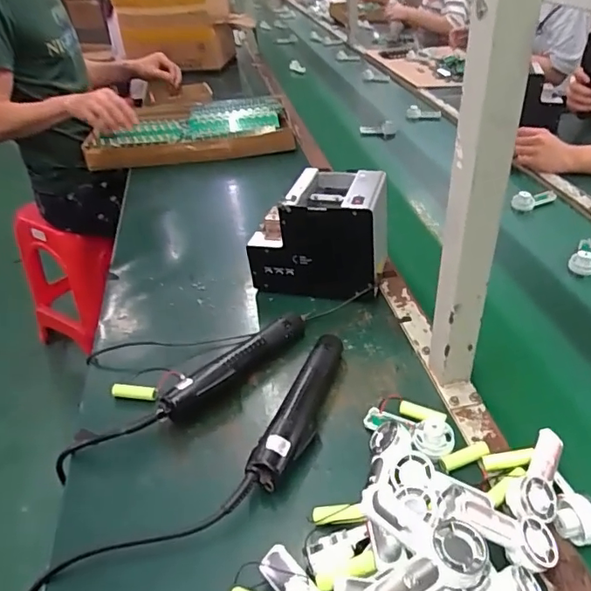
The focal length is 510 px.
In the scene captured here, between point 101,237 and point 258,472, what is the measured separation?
105.5 cm

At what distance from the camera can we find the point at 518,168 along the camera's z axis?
1042 mm

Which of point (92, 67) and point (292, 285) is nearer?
point (292, 285)

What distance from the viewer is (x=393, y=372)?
23.93 inches

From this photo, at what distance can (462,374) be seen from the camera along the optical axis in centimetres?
57.2

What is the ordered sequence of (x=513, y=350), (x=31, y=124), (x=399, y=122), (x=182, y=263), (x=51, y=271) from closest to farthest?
(x=513, y=350), (x=182, y=263), (x=31, y=124), (x=399, y=122), (x=51, y=271)

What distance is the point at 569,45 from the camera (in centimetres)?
161.5

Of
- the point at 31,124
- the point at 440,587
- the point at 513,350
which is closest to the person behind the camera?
the point at 440,587

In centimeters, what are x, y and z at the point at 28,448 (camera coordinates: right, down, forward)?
(-75.5, 43.3, 154.2)

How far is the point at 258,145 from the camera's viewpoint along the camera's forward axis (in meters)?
1.154

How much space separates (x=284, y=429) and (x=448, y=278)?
0.731ft

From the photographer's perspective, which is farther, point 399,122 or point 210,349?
point 399,122

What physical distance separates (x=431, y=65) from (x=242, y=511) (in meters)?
1.702

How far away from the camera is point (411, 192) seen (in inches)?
52.53

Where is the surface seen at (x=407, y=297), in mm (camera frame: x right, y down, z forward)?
(161, 2, 723)

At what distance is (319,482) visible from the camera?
497mm

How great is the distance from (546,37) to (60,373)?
1.923 metres

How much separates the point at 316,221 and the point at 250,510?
0.352 meters

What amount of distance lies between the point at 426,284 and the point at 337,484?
532mm

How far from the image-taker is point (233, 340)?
2.207ft

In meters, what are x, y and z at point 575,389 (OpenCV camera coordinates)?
(0.323, 0.109, 0.568)

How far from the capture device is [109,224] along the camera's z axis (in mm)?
1347
